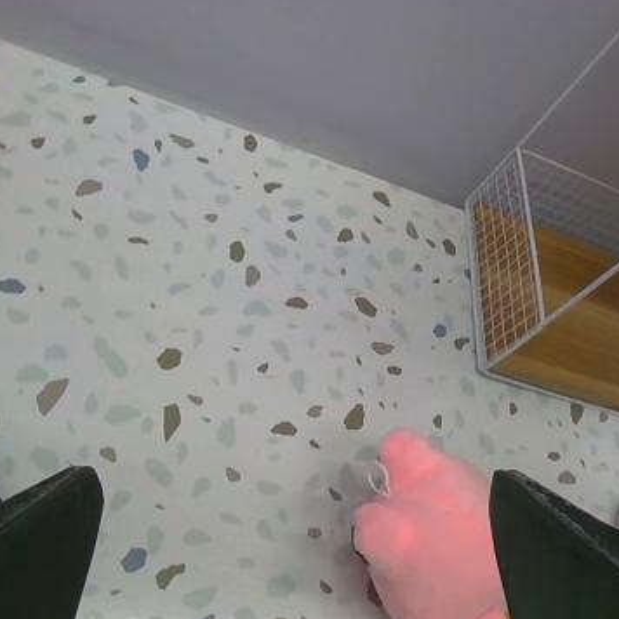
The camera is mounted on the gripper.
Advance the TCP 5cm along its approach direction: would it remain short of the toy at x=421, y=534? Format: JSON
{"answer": true}

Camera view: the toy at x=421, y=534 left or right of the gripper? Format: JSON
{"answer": "right"}

